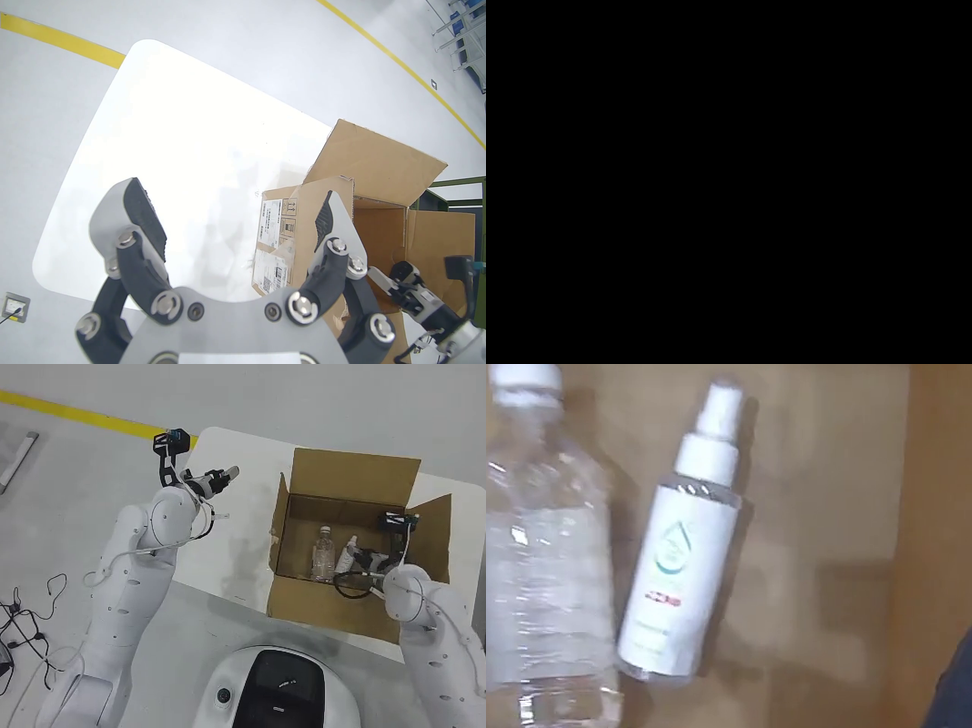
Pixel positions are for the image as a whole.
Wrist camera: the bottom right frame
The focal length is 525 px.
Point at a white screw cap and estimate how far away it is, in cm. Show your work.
Position in the image: (525, 374)
Endpoints: (490, 378), (562, 378)
Apparent size = 562 - 490 = 72 px
Real size ≈ 3.0 cm
Depth = focal length · real size / apparent size = 525 · 3.0 / 72 = 21.9 cm
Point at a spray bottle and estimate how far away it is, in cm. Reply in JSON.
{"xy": [681, 548], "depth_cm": 21.5}
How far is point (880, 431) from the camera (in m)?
0.24
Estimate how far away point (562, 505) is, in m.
0.23
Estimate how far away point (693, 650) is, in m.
0.23
